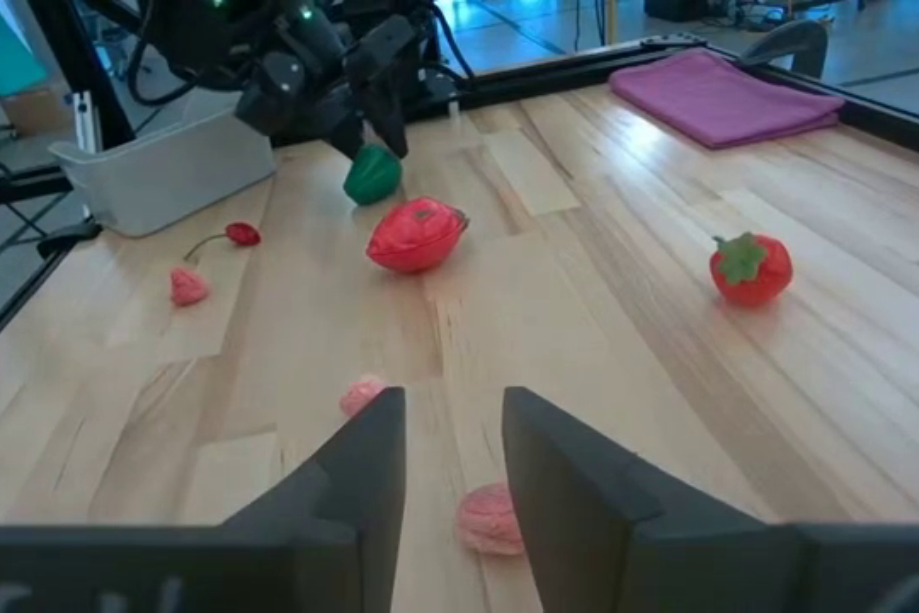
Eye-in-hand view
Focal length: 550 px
### What's the left-right separation from the fingertips to the red strawberry seen at (x=747, y=263), in inches? Reply in plain English.
The lateral move that lines the hand up with the red strawberry seen at (x=747, y=263) is 6.6 inches to the right.

### Would the gripper still be short of the red strawberry seen at (x=747, y=263) after advancing 10 inches in the direction it points? Yes or no?
no

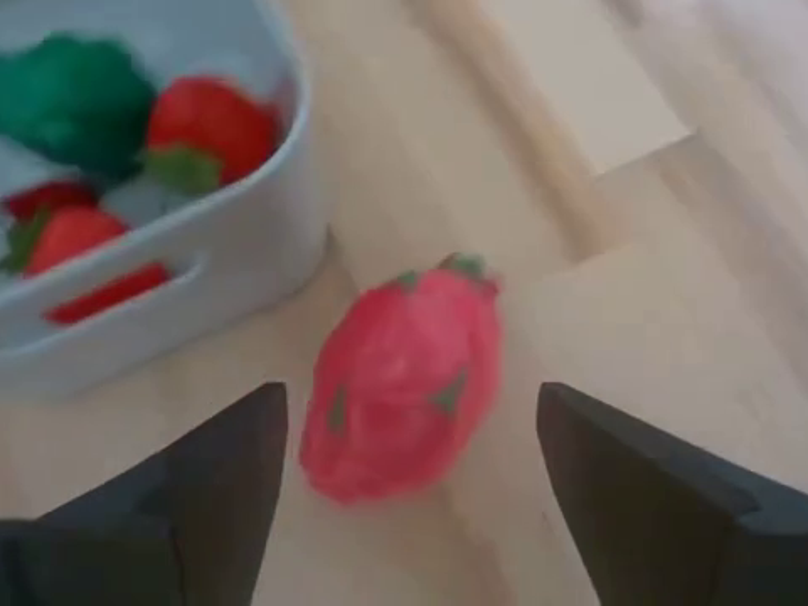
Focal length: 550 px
### What's the left-right separation from the fingertips to the red strawberry seen at (x=211, y=140), in inches? Reply in plain English.
The lateral move that lines the hand up with the red strawberry seen at (x=211, y=140) is 2.4 inches to the left.

### Would the gripper still be short of the red toy fruit seen at (x=409, y=361) after advancing 0.5 inches in the direction it points? Yes or no?
yes

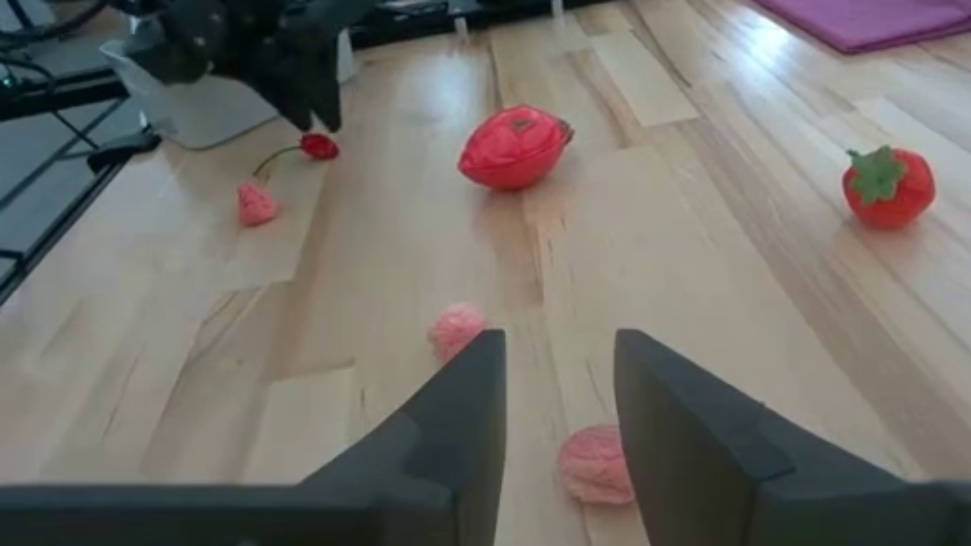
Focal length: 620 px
### What's the left-right separation from the fingertips to the red strawberry seen at (x=888, y=175), in inches? Reply in plain English.
The lateral move that lines the hand up with the red strawberry seen at (x=888, y=175) is 6.6 inches to the right.

### Would the gripper still be short of the red strawberry seen at (x=888, y=175) after advancing 3 inches in the direction it points? Yes or no?
yes

